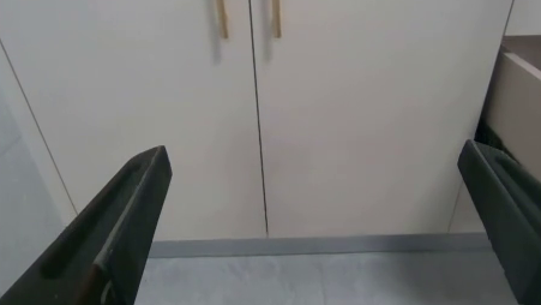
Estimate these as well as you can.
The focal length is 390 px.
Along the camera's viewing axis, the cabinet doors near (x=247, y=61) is 667 millimetres out.
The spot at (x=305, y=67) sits 670 millimetres from the camera.
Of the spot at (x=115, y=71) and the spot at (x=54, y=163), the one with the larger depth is the spot at (x=54, y=163).
